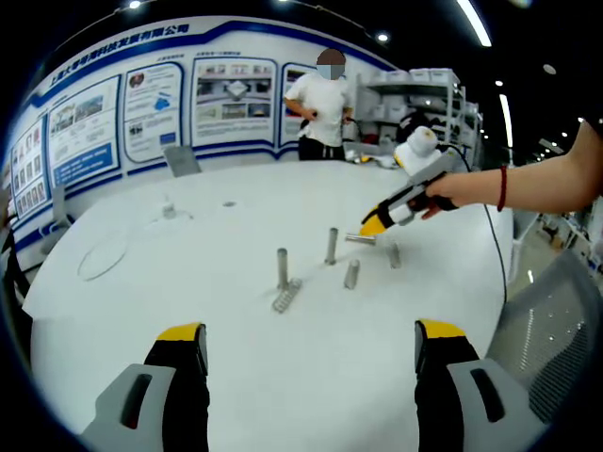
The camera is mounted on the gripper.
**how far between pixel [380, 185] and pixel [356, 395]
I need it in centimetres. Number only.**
77.1

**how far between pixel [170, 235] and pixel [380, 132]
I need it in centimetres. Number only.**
330.9

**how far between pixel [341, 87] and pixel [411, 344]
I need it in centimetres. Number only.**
172.4

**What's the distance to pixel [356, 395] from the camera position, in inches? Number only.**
5.0

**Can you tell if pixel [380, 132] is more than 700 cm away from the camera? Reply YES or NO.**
NO

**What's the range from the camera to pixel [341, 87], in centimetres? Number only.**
130.0

